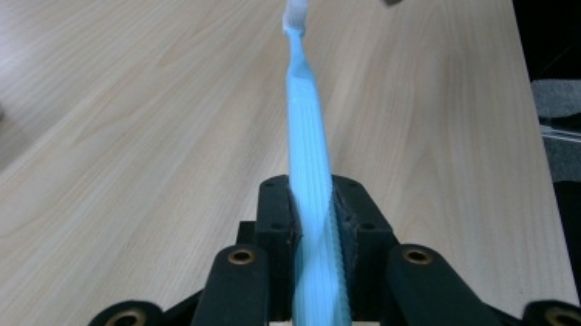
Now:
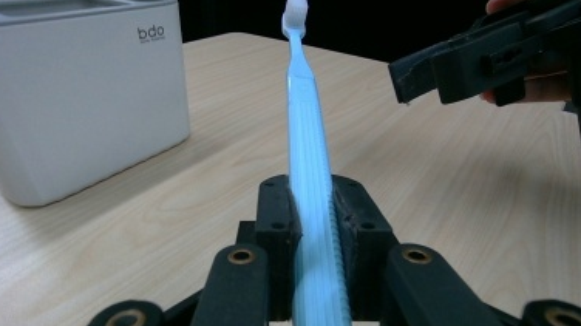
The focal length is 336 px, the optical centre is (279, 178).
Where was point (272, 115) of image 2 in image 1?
[120, 52]
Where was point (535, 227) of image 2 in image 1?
[439, 130]
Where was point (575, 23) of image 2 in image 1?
out of view
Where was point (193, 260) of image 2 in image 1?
[35, 309]
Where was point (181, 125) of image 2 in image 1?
out of view
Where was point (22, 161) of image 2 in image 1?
out of view
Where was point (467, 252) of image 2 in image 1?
[374, 184]
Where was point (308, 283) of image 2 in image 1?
moved
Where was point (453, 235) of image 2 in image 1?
[357, 166]
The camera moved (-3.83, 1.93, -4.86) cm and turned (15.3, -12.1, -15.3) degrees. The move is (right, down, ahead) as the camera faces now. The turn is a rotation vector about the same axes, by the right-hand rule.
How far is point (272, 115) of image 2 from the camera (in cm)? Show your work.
Same point in image 1: (120, 52)
Lens distortion: small
Corrected for the turn = (120, 52) rotated by (-15.3, 12.1, 15.3) degrees = (229, 128)
Disparity in x = 229 - 272 = -43 px
Pixels from centre = 229 - 279 = -50 px
Depth = (focal length · move right - pixels from centre · move ahead) / disparity = (336 · (-3.83) - (-50) · (-4.86)) / (-43) = (-1286.88 - 243) / (-43) = -1529.88 / (-43) = 35.6 cm
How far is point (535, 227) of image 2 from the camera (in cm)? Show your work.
Same point in image 1: (439, 130)
Lens distortion: small
Corrected for the turn = (439, 130) rotated by (-15.3, 12.1, 15.3) degrees = (536, 281)
Disparity in y = 281 - 227 = 54 px
Pixels from centre = 281 - 178 = 103 px
Depth = (focal length · move down - pixels from centre · move ahead) / disparity = (336 · 1.93 - 103 · (-4.86)) / 54 = (648.48 - (-500.58)) / 54 = 1149.06 / 54 = 21.3 cm
